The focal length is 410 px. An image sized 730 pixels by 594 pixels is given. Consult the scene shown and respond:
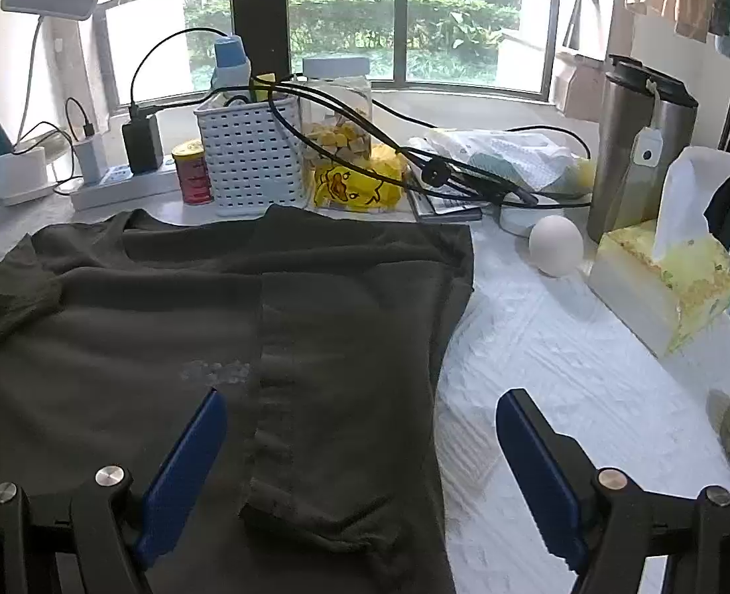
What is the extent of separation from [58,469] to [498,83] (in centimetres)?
214.1

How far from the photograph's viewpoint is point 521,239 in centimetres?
33.0

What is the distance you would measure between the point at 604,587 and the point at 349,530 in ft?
0.437

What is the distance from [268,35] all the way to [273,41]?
0.44 inches

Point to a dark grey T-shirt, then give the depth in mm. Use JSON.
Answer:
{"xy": [154, 326], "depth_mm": 261}

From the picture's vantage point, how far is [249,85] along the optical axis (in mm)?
317

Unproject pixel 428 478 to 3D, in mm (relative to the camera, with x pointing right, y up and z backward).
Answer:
(29, -83, -171)

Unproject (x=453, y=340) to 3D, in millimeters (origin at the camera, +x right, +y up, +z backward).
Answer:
(55, -27, -248)

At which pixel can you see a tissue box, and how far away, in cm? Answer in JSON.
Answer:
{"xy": [664, 279], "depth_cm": 20.9}

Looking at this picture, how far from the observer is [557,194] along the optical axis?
1.076 ft

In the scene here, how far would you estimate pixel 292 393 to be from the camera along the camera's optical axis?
215 mm

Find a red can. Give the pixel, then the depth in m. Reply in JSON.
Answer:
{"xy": [193, 173], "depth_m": 0.384}

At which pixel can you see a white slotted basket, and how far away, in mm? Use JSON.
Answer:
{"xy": [246, 160], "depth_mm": 344}

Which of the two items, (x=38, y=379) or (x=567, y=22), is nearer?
(x=38, y=379)

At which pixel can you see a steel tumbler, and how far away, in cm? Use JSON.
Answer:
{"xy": [638, 147], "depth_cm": 23.2}

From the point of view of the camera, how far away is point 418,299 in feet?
0.846

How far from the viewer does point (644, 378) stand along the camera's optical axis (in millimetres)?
212

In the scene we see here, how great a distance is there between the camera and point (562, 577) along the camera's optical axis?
0.134m

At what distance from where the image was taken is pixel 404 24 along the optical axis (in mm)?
1536

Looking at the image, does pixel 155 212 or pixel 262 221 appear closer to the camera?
pixel 262 221

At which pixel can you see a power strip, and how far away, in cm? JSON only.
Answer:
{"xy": [114, 180], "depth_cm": 41.6}

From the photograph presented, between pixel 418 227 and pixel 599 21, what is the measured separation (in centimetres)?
188.9

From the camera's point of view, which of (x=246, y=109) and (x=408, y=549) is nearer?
(x=408, y=549)
